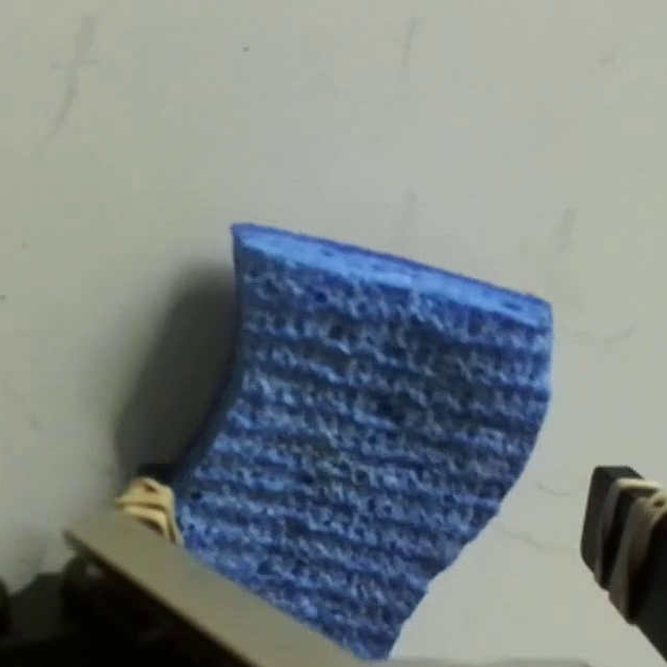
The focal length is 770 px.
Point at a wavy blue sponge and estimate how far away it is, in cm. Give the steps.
Position in the image: (347, 470)
Edge pixels: (212, 415), (509, 489)
Apparent size = √((509 - 212)² + (489 - 415)²) = 306 px
Actual size ≈ 6.4 cm
Depth = focal length × actual size / apparent size = 770 × 6.4 / 306 = 16.1 cm
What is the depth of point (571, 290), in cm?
18.0
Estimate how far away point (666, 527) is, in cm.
11.9
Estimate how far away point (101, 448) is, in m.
0.168
